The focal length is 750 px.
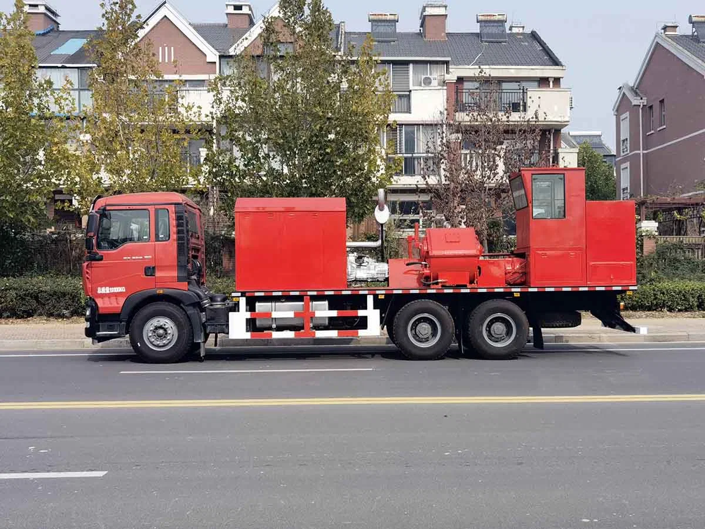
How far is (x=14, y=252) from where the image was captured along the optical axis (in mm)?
22188

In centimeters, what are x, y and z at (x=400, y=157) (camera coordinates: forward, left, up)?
(2200, -142, 315)

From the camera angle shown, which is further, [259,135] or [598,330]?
[259,135]

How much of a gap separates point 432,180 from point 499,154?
573 cm

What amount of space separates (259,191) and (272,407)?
12740 millimetres

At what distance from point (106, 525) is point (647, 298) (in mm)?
17091

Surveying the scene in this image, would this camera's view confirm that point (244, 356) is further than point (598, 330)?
No

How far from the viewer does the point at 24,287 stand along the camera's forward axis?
18953 mm

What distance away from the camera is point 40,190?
68.2 ft

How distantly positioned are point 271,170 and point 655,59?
2834cm

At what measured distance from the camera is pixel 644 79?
4175cm

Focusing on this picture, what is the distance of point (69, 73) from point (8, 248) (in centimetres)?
1572

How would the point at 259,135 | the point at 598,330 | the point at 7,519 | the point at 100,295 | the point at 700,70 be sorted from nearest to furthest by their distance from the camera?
1. the point at 7,519
2. the point at 100,295
3. the point at 598,330
4. the point at 259,135
5. the point at 700,70

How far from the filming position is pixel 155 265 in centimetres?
1248

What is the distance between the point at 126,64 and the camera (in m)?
21.0

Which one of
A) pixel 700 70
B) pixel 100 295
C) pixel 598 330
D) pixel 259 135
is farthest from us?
pixel 700 70

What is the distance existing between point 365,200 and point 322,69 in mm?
3757

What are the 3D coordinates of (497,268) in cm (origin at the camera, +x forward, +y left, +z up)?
(1311, -254, -7)

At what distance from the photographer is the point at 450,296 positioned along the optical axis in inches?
506

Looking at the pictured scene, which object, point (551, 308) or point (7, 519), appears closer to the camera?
point (7, 519)

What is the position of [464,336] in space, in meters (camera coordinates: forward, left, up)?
(12.87, -1.92, -1.24)

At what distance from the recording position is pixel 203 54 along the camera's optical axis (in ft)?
115

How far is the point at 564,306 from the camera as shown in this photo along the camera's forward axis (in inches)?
513
